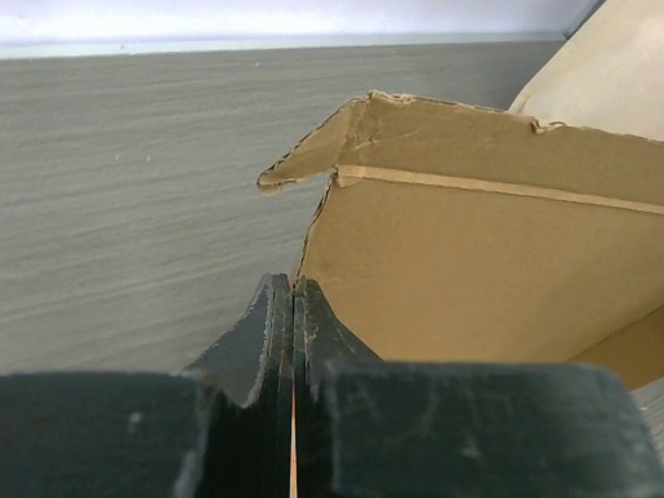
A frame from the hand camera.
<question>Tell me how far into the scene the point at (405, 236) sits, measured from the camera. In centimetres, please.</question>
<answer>16.6 centimetres</answer>
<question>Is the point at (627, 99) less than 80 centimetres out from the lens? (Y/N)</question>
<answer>Y</answer>
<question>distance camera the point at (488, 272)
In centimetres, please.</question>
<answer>19.4 centimetres</answer>
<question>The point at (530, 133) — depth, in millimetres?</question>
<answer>137 millimetres</answer>
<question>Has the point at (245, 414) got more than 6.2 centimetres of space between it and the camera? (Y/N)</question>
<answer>N</answer>
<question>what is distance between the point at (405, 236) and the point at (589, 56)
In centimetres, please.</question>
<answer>31.8 centimetres</answer>
